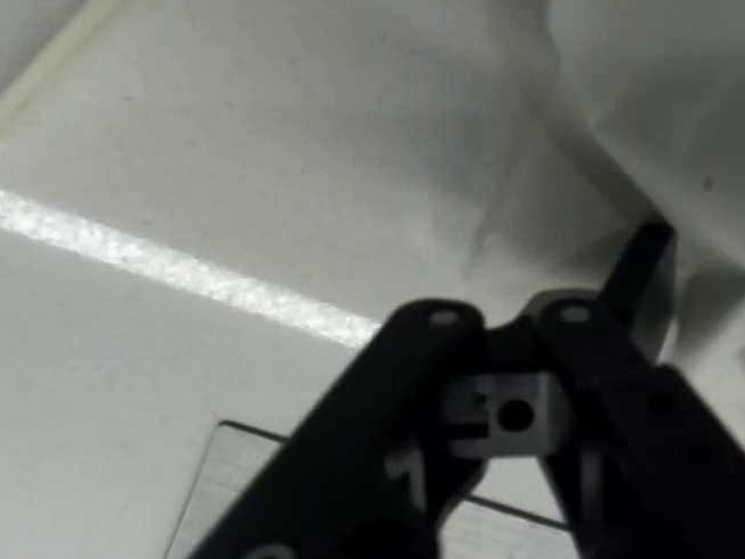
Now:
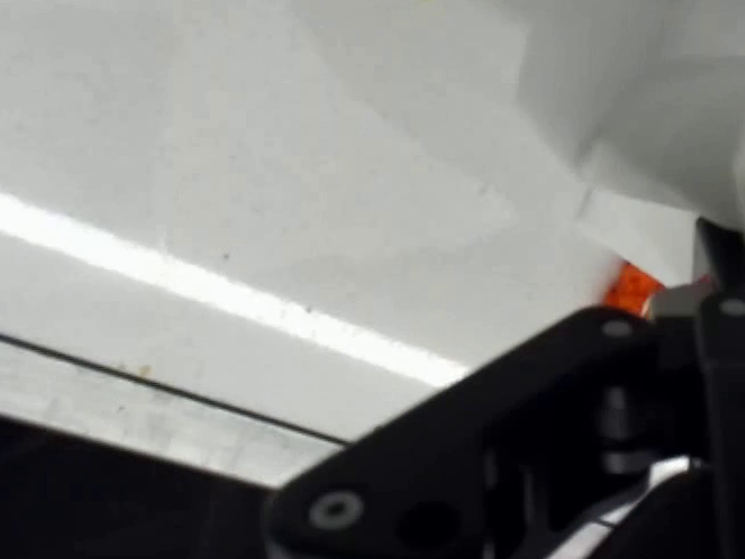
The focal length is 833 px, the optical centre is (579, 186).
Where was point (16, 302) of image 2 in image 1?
hidden
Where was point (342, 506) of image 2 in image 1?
on the gripper
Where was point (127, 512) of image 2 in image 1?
out of view
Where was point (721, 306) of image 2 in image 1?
on the gripper
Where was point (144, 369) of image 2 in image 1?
hidden
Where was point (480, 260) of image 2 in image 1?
out of view
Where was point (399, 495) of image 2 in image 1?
on the gripper
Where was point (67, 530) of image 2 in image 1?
out of view
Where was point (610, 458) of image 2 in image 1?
on the gripper
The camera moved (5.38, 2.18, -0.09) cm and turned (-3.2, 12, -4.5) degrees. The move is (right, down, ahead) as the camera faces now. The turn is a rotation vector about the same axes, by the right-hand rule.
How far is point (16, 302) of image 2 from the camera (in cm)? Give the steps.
Match in image 1: hidden, so can't triangulate
Depth ≈ 17.2 cm
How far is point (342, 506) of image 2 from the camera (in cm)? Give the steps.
Match in image 1: it moves with the camera, so can't triangulate
Depth ≈ 8.6 cm
